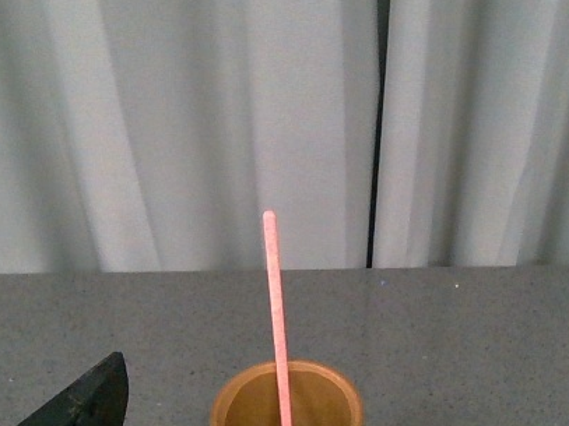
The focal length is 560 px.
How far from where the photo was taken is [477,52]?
1.830 ft

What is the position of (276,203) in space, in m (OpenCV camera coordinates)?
(-0.009, -0.010, 0.616)

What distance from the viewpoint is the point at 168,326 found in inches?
22.15

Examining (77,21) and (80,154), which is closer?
(77,21)

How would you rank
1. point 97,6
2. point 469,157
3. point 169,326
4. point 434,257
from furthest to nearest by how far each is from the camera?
point 434,257
point 469,157
point 169,326
point 97,6

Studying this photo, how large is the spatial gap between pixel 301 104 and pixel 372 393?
284mm

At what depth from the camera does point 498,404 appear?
0.451 metres

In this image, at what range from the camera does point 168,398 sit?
471 millimetres

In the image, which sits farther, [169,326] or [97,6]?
[169,326]

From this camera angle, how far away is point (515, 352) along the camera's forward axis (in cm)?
50.9

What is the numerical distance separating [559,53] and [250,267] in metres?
0.404

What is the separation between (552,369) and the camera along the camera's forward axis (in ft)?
1.593

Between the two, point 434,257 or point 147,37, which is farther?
point 434,257

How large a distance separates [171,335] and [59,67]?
0.286m

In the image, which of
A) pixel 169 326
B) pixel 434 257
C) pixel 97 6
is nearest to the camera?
pixel 97 6

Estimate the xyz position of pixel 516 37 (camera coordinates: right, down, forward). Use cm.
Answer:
(22.0, -16.7, 53.0)

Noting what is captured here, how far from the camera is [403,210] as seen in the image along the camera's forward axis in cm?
61.2

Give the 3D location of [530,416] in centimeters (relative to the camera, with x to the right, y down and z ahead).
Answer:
(20.1, 16.6, 43.8)

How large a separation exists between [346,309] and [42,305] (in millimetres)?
328

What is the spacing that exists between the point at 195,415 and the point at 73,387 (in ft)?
1.293

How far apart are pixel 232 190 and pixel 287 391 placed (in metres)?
0.362

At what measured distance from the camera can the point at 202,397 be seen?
18.53 inches

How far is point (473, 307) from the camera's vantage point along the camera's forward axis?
57.5cm
